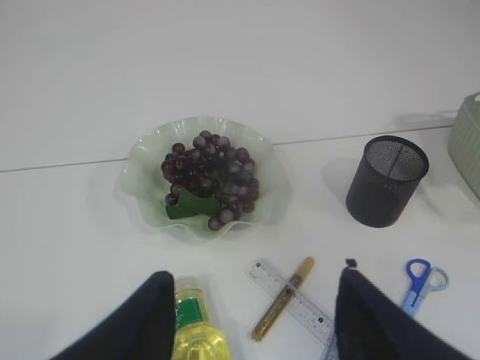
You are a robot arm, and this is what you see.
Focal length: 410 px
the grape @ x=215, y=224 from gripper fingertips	43.0 centimetres
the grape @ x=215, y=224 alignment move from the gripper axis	left by 4.9 centimetres, down by 16.7 centimetres
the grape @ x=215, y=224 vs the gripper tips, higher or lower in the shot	higher
